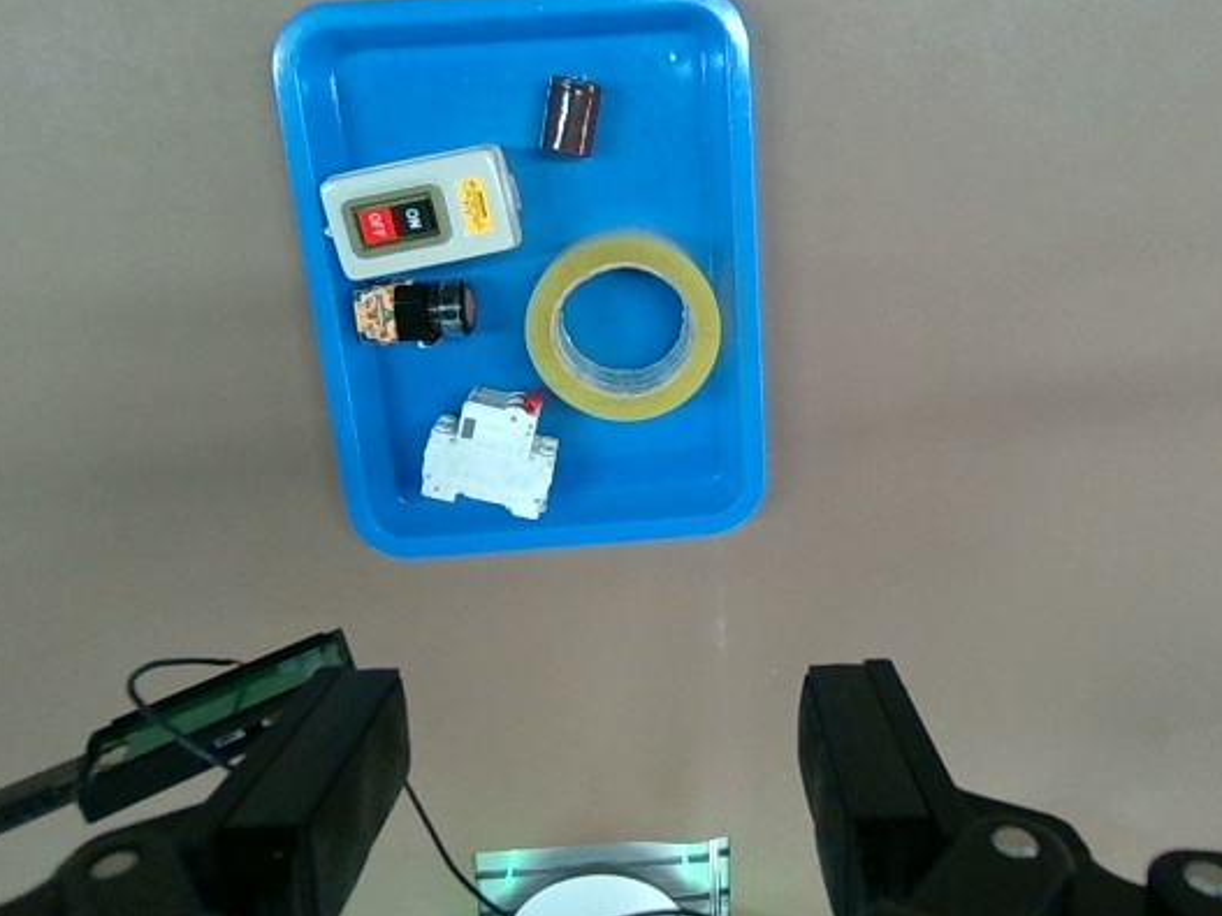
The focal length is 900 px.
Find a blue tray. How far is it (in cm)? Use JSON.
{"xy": [413, 75], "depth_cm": 52.1}
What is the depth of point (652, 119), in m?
0.536
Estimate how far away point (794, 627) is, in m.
0.641
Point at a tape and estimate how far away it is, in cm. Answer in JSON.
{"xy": [611, 393], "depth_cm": 53.5}
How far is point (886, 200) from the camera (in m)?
0.559
